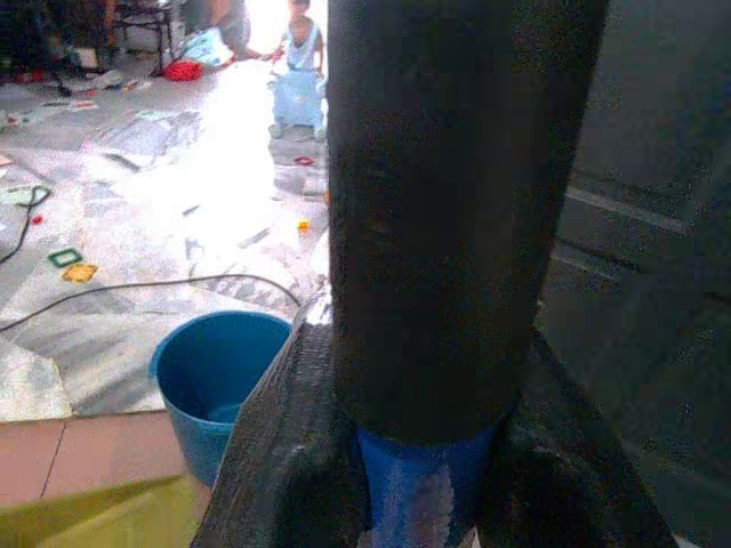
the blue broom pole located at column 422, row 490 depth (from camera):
0.06 m
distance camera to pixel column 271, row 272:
1.38 m
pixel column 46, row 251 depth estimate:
1.34 m
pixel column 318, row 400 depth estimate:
0.06 m
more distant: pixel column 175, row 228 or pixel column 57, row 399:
pixel column 175, row 228
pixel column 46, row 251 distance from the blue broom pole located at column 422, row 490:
1.58 m
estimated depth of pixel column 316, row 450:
0.05 m
